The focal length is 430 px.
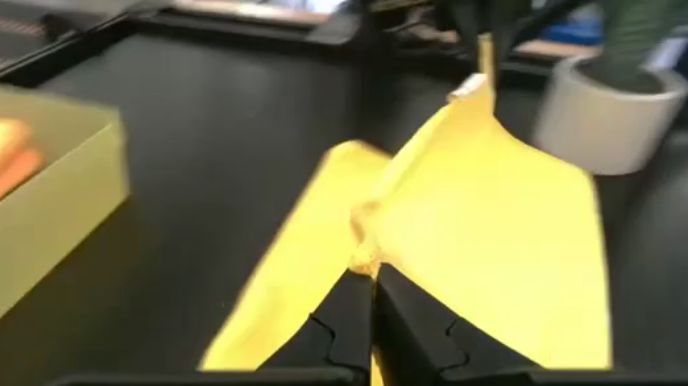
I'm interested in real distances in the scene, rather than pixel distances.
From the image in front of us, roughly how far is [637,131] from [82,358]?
0.442 m

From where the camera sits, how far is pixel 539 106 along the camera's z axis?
1.610 feet

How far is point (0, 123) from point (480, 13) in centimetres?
37.4

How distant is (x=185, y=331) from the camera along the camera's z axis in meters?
0.246

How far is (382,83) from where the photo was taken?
0.526 metres

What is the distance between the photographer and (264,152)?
399 mm

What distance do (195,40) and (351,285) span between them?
62.0 cm

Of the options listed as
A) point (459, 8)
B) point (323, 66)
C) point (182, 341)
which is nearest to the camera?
point (182, 341)

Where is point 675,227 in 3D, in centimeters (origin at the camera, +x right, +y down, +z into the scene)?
(26.2, 2.7, 34.0)

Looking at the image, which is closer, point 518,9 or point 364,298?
point 364,298

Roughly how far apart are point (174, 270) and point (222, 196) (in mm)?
82

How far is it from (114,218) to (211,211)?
0.240 ft

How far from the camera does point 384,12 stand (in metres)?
0.361

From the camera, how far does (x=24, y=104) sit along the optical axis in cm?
32.8

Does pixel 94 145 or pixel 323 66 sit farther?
pixel 323 66

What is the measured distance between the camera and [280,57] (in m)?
0.577

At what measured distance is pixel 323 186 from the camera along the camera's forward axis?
14.12 inches

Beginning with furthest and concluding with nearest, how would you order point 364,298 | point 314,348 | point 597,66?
1. point 597,66
2. point 364,298
3. point 314,348

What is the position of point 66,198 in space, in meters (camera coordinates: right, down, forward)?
(-0.181, 0.003, 0.272)

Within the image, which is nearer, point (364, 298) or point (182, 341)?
point (364, 298)

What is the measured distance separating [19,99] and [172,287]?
0.206 m

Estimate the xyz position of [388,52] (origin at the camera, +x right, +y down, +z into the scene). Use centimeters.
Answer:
(5.8, -18.7, 57.7)

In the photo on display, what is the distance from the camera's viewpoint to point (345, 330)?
69 millimetres
